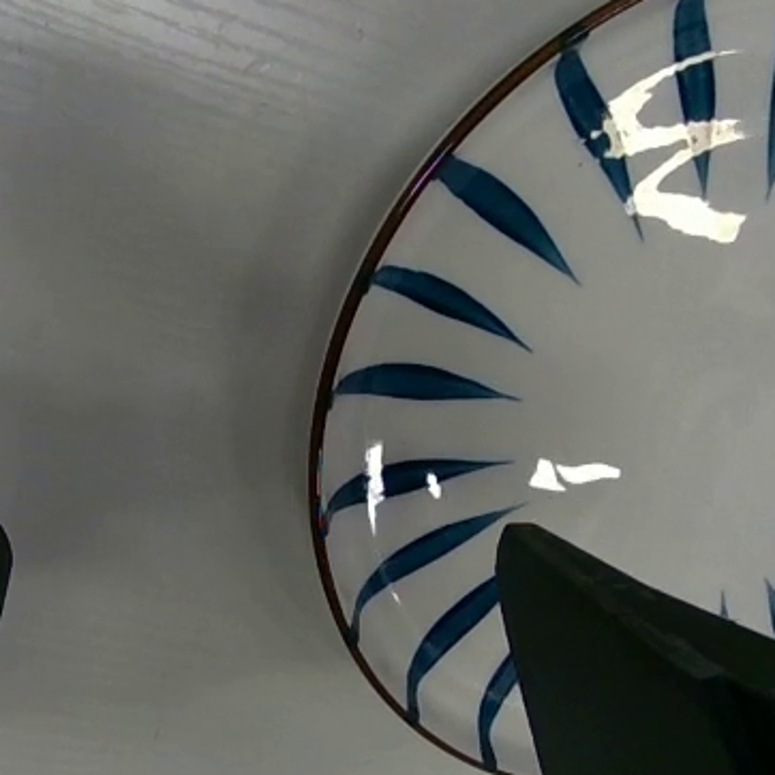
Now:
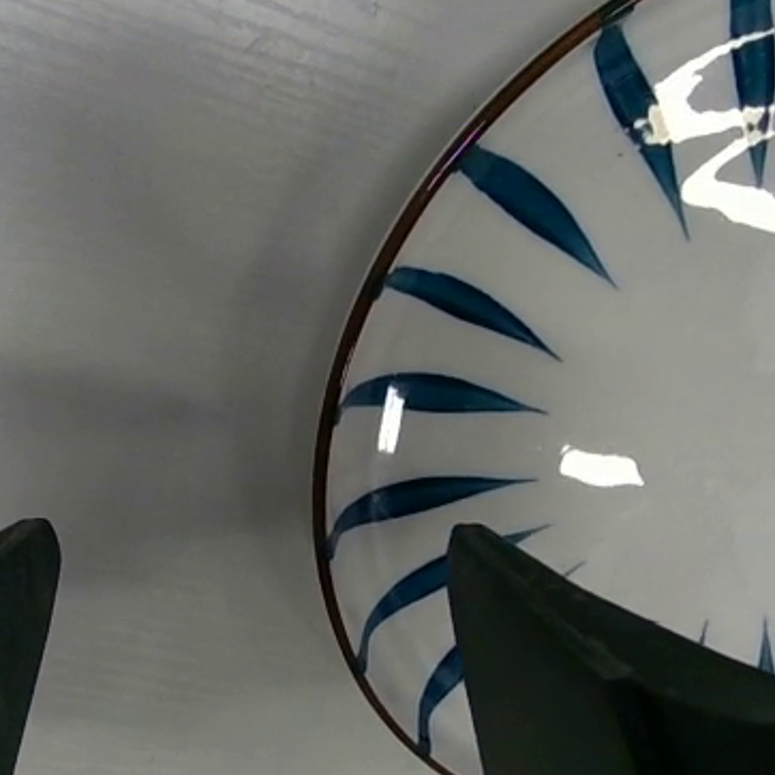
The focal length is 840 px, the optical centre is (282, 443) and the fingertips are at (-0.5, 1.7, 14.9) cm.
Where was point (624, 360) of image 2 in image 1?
[588, 352]
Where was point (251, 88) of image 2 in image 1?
[249, 106]
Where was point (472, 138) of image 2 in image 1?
[448, 149]
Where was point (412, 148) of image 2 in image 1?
[395, 159]
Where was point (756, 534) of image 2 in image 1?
[712, 510]
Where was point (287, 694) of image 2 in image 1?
[284, 668]
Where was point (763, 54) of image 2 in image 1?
[703, 75]
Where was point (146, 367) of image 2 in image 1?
[150, 357]
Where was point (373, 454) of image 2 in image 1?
[364, 438]
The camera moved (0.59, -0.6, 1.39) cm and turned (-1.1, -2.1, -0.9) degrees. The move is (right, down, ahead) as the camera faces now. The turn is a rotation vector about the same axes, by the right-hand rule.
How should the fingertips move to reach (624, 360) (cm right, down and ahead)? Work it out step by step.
In image 1: (588, 352)
Lens distortion: small
Without the rotation = (588, 352) rotated by (1.1, 2.1, 0.9) degrees = (626, 339)
Parallax in y = 339 − 360 = -21 px
Pixels from centre = 339 − 443 = -104 px
Depth = (focal length × move down − pixels from centre × move ahead) ÷ parallax = (840 × (-0.6) − (-104) × 1.39) ÷ (-21) = (-504 − (-144.56)) ÷ (-21) = -359.44 ÷ (-21) = 17.1 cm
Right of the camera = (x − centre x) × depth ÷ focal length = (624 − 282) × 17.1 ÷ 840 = 7.0 cm
Down from the camera = (y − centre y) × depth ÷ focal length = (360 − 443) × 17.1 ÷ 840 = -1.7 cm
From the fingertips = (right, down, depth) − fingertips = (7.0, -1.7, 17.1) − (-0.5, 1.7, 14.9) = (7.5, -3.4, 2.2) cm
If I closed now, would that point be between the fingertips? no
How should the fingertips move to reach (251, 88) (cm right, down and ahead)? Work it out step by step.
In image 1: (249, 106)
Lens distortion: small
Without the rotation = (249, 106) rotated by (1.1, 2.1, 0.9) degrees = (285, 87)
Parallax in x = 285 − 251 = 34 px
Pixels from centre = 285 − 282 = 3 px
Depth = (focal length × move right − pixels from centre × move ahead) ÷ parallax = (840 × 0.59 − 3 × 1.39) ÷ 34 = (495.6 − 4.17) ÷ 34 = 491.43 ÷ 34 = 14.5 cm
Right of the camera = (x − centre x) × depth ÷ focal length = (251 − 282) × 14.5 ÷ 840 = -0.5 cm
Down from the camera = (y − centre y) × depth ÷ focal length = (88 − 443) × 14.5 ÷ 840 = -6.1 cm
From the fingertips = (right, down, depth) − fingertips = (-0.5, -6.1, 14.5) − (-0.5, 1.7, 14.9) = (0.0, -7.8, -0.4) cm
If I closed now, would that point be between the fingertips? no
